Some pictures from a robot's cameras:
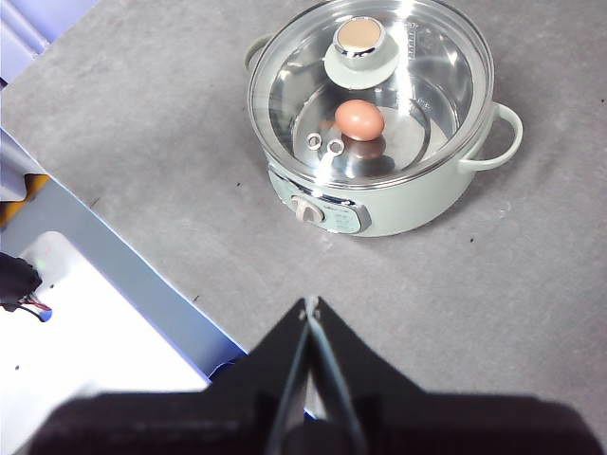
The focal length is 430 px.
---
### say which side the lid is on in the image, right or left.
Right.

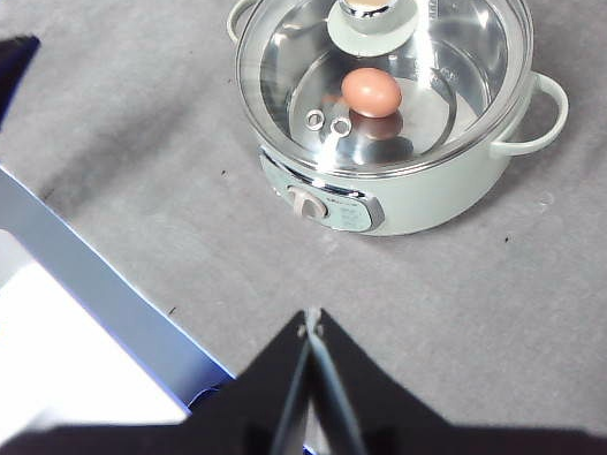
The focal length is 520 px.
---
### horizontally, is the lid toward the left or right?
Right.

